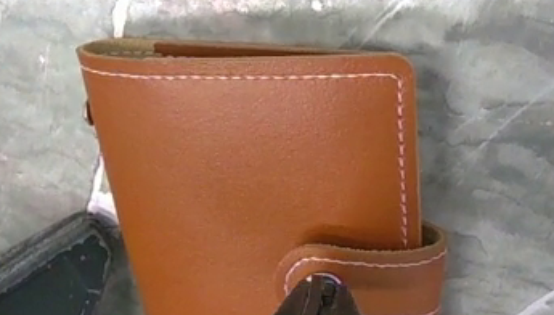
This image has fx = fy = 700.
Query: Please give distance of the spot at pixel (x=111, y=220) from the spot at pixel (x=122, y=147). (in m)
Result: Approximately 0.041 metres.
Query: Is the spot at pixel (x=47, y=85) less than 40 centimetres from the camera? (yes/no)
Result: yes
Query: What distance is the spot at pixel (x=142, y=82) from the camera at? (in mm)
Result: I'd say 156 millimetres.
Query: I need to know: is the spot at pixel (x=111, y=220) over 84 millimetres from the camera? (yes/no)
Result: yes
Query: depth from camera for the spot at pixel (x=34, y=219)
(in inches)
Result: 8.3 inches or so.
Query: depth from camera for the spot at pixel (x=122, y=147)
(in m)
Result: 0.167 metres or so.
